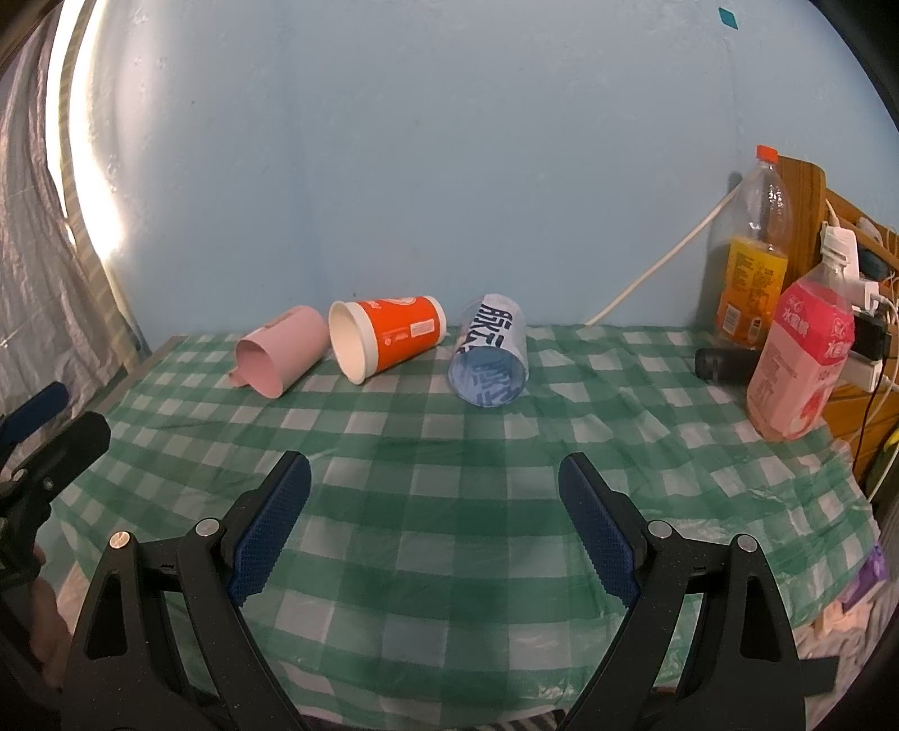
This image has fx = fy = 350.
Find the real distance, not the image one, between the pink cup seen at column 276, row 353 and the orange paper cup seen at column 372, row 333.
10.2 centimetres.
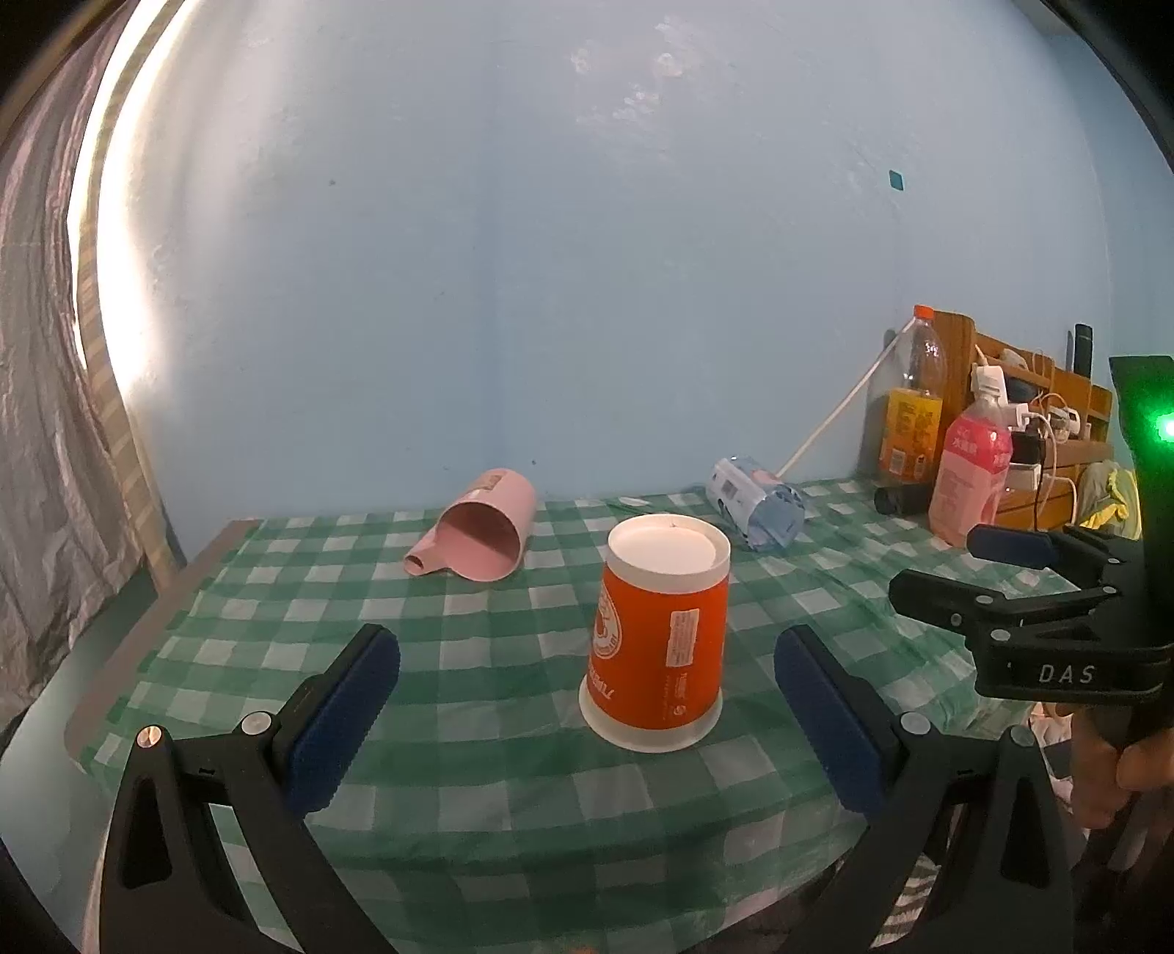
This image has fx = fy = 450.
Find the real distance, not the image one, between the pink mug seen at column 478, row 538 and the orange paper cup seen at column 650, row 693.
24.3 centimetres.
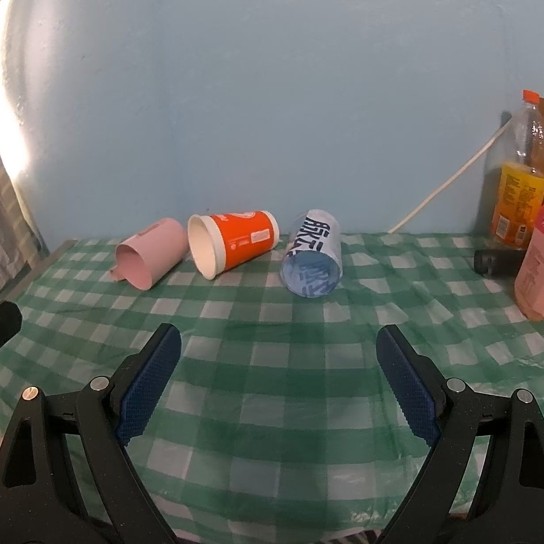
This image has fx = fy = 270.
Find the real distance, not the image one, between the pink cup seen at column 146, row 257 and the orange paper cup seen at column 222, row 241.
10.4 centimetres.
